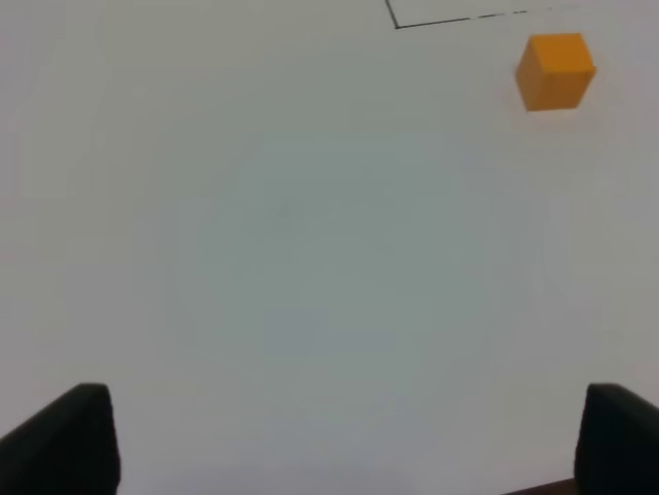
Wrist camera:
how much farther is the surface at (62, 50) compared to the surface at (616, 260)
In cm, please.
8.9 cm.
how much farther is the surface at (295, 65) compared to the surface at (463, 275)
In cm, please.
9.9 cm.
How far is the orange cube near (555, 70) located from the surface at (295, 65) (cm)?
18.6 cm.
From this vantage point, how far off is the orange cube near (555, 70) (cm)?
42.6 cm.
